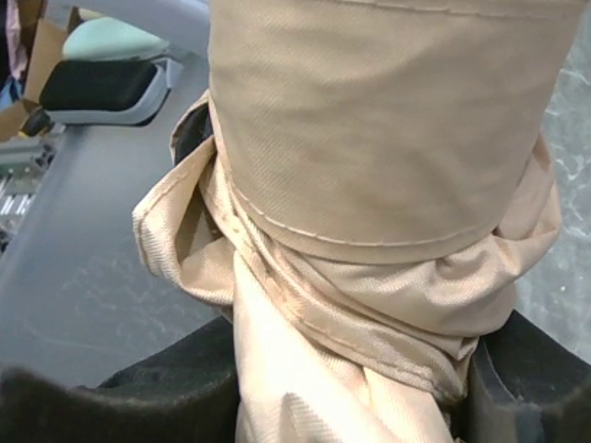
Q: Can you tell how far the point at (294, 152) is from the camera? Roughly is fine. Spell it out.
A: seventy-eight millimetres
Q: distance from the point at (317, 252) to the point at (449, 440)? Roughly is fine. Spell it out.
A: thirty-one millimetres
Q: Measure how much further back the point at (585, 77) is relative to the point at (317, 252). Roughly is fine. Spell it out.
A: four hundred twenty-four millimetres
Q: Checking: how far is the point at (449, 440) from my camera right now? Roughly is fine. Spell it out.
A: eighty-three millimetres
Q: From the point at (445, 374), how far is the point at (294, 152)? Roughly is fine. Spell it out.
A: thirty-seven millimetres
